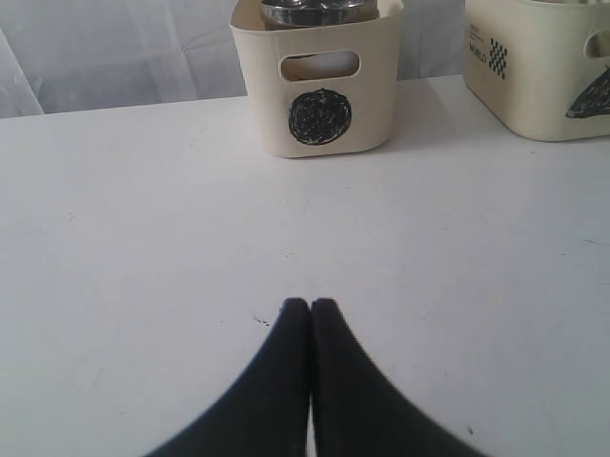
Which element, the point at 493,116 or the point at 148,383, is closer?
the point at 148,383

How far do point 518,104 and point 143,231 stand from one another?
1.336 feet

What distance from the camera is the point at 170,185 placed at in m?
0.512

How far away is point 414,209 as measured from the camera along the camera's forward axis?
43.1 centimetres

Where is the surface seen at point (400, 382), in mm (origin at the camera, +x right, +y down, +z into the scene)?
(59, 105, 284)

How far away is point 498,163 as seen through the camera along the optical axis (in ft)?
1.595

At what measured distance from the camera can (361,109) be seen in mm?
489

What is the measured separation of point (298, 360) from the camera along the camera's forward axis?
0.086 m

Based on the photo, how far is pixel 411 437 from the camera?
6.3 centimetres

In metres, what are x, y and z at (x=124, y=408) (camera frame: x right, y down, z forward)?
(-0.108, 0.122, 0.287)

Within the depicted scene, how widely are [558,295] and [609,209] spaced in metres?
0.128

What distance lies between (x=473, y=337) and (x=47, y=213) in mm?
423

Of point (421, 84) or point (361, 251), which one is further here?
point (421, 84)

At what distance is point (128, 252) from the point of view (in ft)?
1.372

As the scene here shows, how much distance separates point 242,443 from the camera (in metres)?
0.061

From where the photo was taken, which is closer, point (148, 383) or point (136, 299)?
point (148, 383)

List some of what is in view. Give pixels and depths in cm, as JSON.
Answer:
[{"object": "circle bin", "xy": [320, 86], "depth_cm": 47.0}]

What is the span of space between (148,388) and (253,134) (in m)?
0.368
